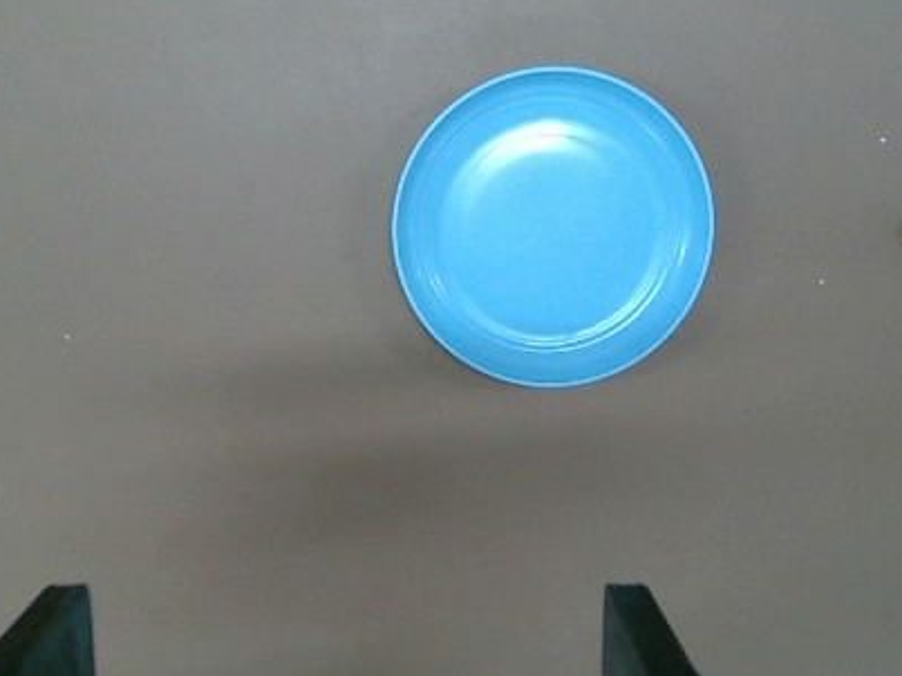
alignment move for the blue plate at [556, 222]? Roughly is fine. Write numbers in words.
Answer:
right by ten centimetres; up by six centimetres
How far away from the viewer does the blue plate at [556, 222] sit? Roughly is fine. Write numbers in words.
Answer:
fifty-five centimetres
